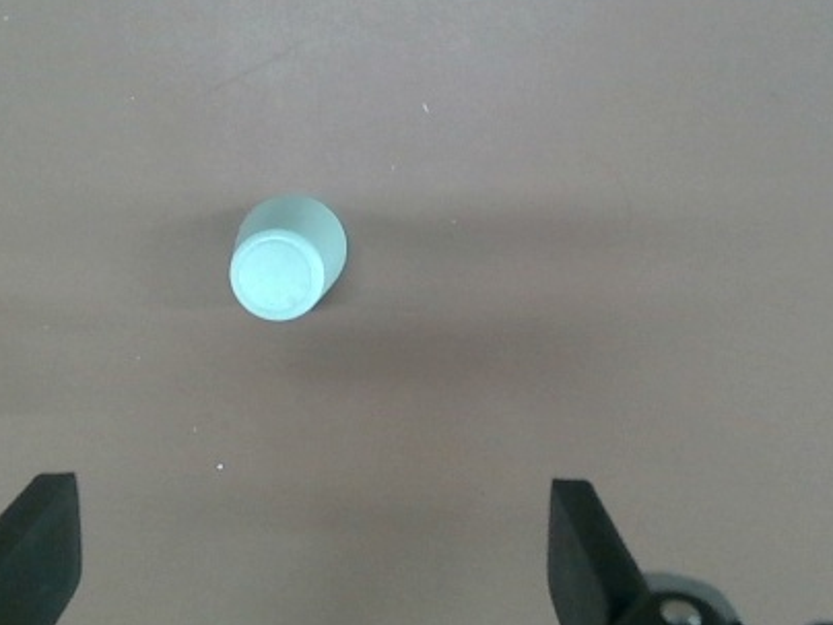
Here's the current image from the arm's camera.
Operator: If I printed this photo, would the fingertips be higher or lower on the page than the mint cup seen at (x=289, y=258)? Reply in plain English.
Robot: The fingertips are lower in the photo.
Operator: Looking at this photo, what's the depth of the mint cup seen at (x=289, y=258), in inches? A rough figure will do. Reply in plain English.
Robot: I'd say 18 in.
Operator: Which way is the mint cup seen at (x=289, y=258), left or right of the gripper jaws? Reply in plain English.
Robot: The mint cup seen at (x=289, y=258)? left.
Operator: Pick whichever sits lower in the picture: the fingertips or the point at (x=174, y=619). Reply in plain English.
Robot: The point at (x=174, y=619) is lower in the picture.
